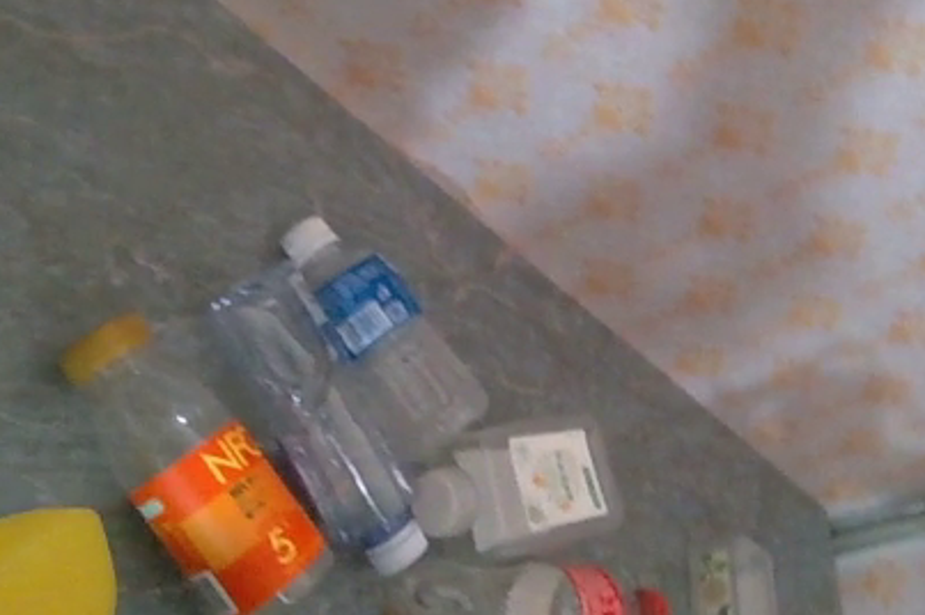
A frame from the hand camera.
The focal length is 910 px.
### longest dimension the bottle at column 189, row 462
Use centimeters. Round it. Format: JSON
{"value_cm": 15}

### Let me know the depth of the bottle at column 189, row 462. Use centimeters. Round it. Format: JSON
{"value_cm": 41}

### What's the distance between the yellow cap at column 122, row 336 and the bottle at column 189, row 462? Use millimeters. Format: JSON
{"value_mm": 67}

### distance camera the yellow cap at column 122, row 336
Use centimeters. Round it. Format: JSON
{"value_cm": 42}

